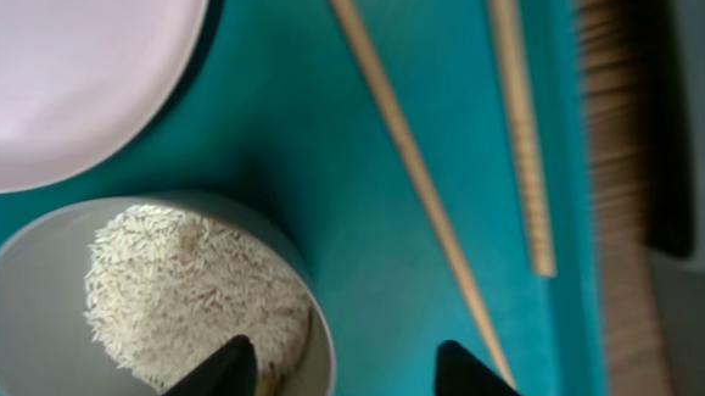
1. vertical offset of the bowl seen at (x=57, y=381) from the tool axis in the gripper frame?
52 mm down
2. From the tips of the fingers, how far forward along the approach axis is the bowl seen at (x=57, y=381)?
37 mm
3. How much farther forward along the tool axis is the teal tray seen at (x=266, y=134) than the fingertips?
83 mm
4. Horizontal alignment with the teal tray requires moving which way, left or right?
Left
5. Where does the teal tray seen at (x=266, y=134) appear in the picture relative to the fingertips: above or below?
Above
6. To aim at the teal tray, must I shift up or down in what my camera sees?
Up
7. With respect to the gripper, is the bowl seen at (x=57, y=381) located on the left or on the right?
Left
